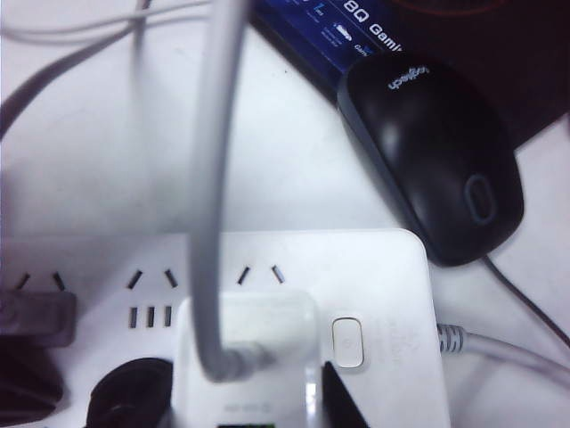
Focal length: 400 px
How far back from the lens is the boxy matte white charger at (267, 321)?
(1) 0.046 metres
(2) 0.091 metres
(2)
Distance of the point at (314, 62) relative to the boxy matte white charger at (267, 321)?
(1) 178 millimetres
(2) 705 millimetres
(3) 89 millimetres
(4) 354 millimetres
(1)
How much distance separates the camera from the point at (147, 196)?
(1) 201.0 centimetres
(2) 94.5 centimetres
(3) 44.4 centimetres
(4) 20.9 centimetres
(4)
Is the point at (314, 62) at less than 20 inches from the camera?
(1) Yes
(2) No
(1)
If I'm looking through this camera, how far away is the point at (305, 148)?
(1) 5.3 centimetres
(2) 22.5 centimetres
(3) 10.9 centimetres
(2)
